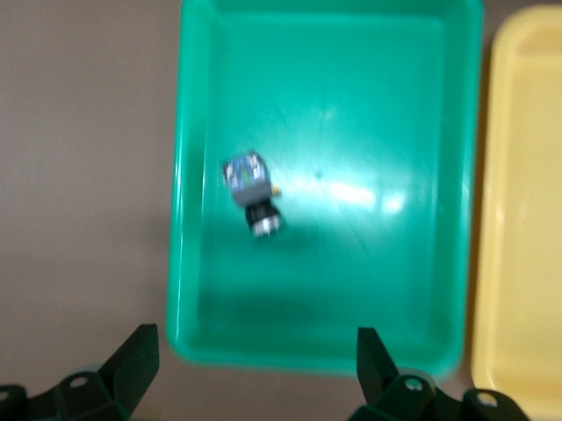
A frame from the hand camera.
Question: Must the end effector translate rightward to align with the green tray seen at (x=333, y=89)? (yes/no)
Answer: yes

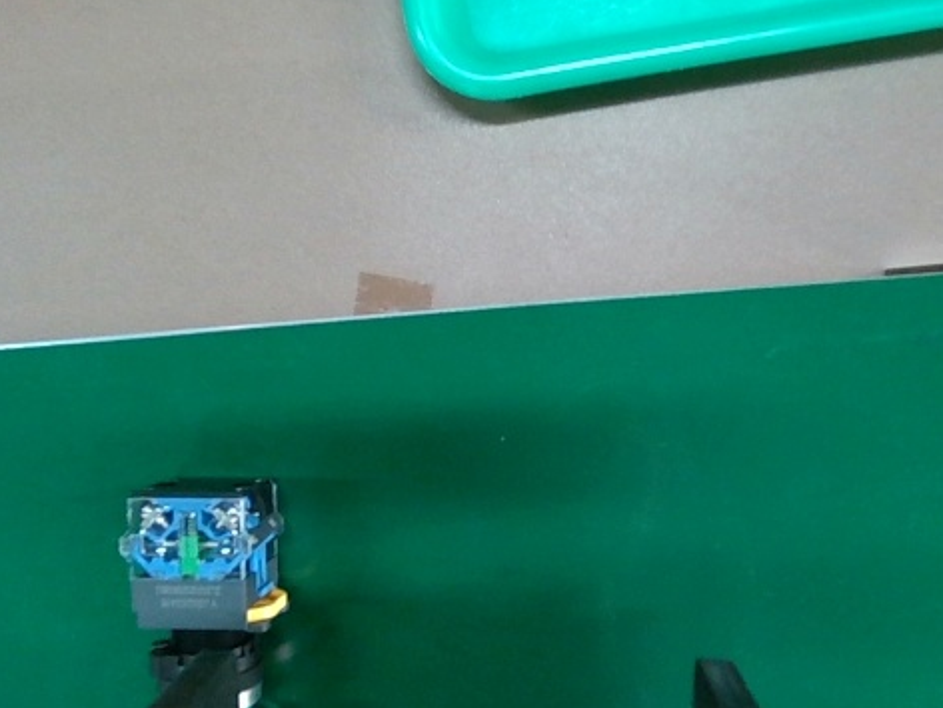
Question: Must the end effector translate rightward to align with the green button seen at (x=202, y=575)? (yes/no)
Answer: no

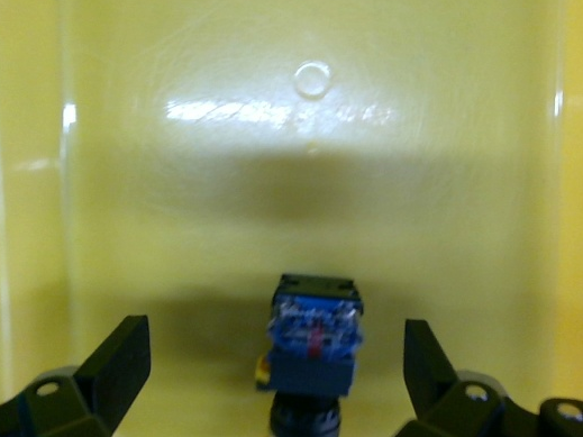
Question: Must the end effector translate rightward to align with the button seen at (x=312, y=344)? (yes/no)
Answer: yes

